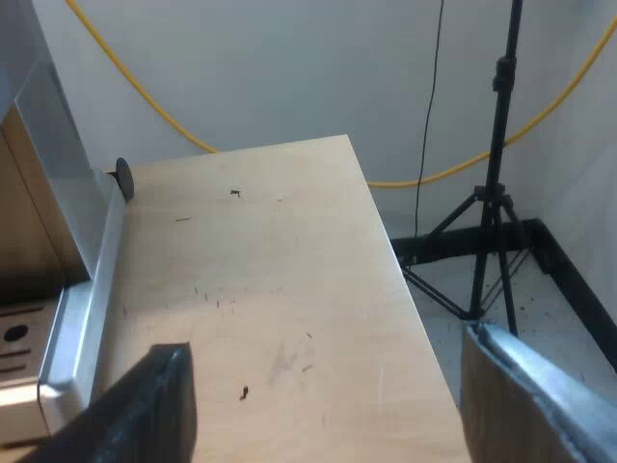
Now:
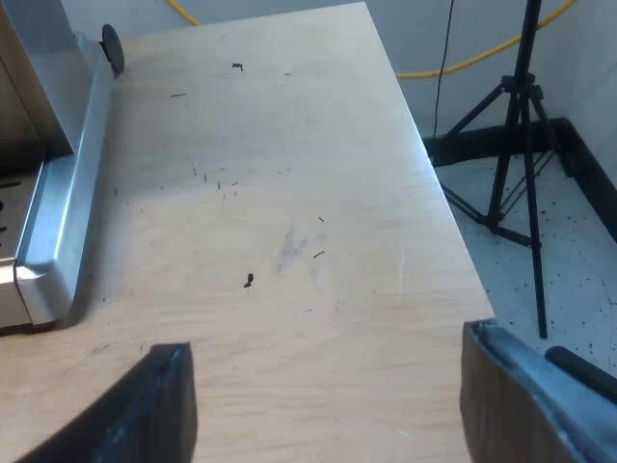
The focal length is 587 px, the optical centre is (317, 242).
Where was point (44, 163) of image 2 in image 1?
[65, 289]
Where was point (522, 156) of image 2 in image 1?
[498, 256]
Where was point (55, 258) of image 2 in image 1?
[74, 376]
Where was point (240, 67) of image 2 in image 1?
[238, 193]
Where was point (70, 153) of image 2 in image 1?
[88, 279]
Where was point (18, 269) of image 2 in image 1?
[41, 388]
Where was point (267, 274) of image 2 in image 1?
[261, 387]
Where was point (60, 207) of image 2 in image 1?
[78, 330]
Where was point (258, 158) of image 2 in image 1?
[253, 278]
